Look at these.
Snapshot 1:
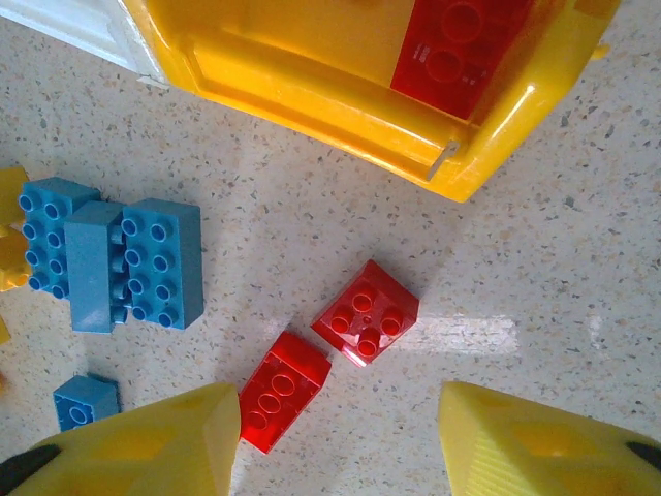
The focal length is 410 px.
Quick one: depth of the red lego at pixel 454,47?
0.132 metres
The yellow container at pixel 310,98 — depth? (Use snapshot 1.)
0.132 metres
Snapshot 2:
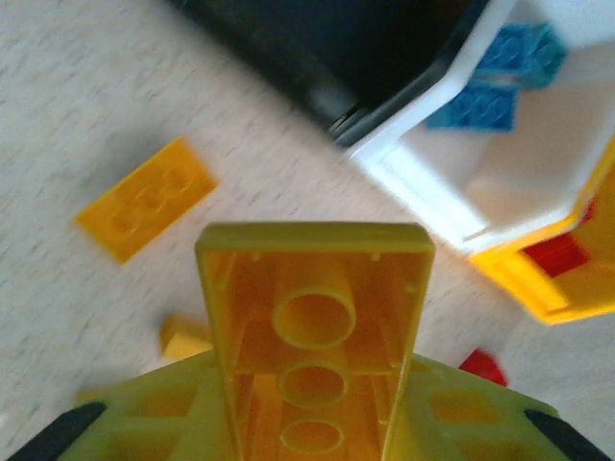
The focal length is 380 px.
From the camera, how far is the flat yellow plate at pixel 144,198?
0.181 metres
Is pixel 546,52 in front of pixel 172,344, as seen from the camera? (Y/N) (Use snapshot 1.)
Y
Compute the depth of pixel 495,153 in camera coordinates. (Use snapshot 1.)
0.109 metres
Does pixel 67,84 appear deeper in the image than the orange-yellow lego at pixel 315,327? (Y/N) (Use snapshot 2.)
Y
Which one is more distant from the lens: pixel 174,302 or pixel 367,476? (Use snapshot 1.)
pixel 367,476
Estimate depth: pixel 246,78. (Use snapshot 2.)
0.210 metres
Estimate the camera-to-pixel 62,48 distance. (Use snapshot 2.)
0.175 metres
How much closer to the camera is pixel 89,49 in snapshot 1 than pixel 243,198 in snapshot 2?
0.066 metres
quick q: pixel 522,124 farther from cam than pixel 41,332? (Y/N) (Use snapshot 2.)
Y
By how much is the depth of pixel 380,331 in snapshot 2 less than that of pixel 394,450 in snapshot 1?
0.157 metres
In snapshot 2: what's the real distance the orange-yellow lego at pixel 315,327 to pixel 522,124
0.277 metres
